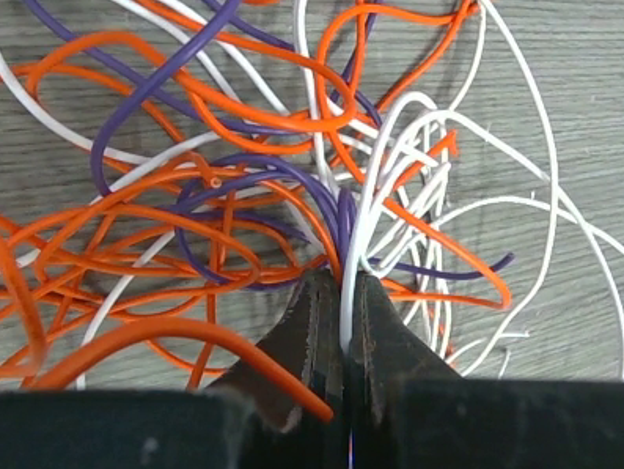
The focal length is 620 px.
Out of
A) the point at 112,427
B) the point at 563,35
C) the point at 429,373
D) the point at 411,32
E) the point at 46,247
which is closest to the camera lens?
the point at 112,427

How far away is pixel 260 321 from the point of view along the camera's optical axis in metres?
0.169

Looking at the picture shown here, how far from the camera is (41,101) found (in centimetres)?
12.5

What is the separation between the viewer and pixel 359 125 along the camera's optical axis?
0.143 meters

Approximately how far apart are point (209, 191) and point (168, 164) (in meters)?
0.011

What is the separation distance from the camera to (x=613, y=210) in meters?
0.215

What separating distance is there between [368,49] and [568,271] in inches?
4.70

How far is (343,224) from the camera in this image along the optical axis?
0.133m

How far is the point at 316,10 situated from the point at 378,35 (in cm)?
1.8

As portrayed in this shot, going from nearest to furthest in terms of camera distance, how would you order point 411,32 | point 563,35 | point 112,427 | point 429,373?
1. point 112,427
2. point 429,373
3. point 411,32
4. point 563,35

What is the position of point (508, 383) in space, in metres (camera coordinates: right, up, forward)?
(0.011, -0.008, 0.034)

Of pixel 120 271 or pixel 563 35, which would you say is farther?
pixel 563 35

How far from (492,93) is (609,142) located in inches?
2.26

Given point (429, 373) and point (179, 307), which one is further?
point (179, 307)

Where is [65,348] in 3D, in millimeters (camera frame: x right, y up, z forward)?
(-57, -26, 149)

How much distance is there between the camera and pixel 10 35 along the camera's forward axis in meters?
0.118

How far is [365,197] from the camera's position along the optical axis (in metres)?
0.123

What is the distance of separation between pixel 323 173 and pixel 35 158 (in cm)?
5.9

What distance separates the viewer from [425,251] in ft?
0.582

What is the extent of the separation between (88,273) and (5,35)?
5.3cm

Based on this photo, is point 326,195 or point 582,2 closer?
point 326,195

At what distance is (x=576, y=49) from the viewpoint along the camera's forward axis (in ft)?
0.580

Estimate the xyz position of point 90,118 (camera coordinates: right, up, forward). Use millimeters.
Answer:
(-46, 24, 130)
